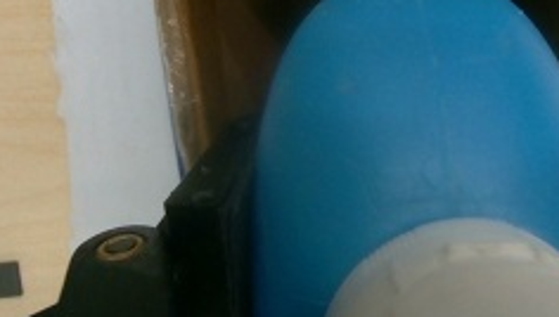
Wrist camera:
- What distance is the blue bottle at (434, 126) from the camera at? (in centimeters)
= 7.1
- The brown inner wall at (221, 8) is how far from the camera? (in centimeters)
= 13.8
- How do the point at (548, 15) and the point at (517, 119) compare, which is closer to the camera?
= point at (517, 119)
